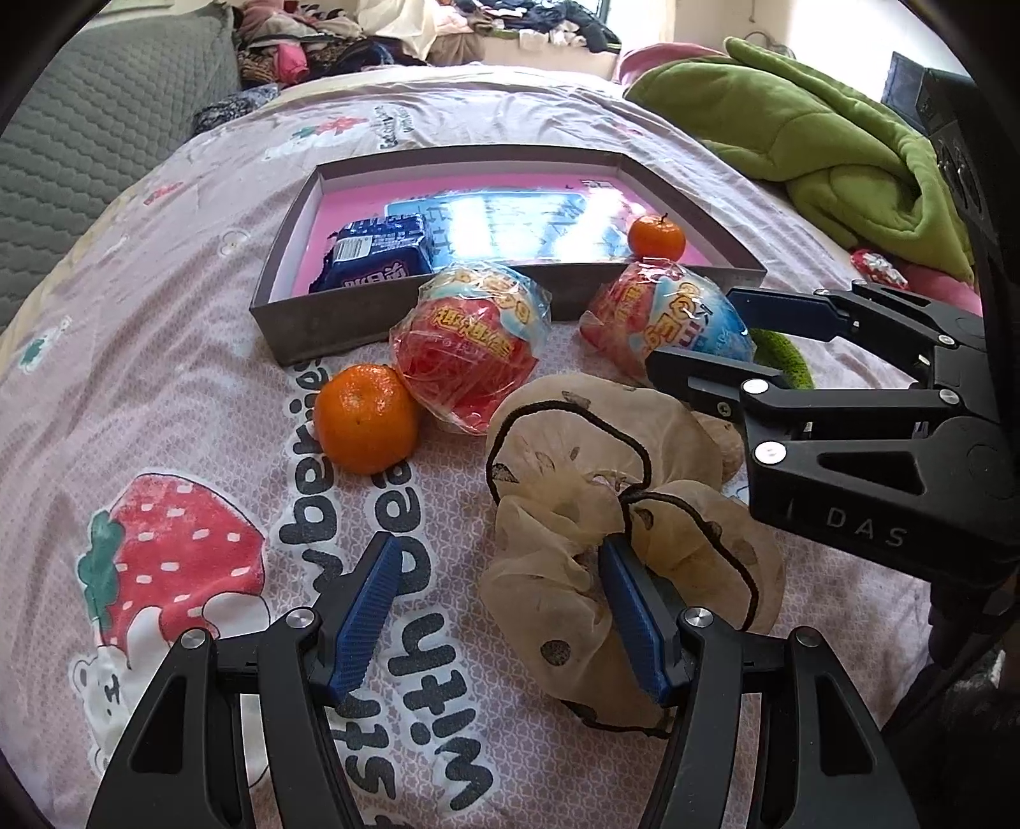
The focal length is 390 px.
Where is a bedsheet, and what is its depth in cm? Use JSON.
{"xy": [191, 396], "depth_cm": 15.3}
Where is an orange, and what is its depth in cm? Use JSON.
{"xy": [364, 417], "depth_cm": 12.8}
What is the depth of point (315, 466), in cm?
14.1
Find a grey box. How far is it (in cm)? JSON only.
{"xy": [358, 319], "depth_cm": 16.8}
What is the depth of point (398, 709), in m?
0.101
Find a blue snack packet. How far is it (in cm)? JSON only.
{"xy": [376, 250], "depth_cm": 18.4}
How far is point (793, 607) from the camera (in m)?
0.121
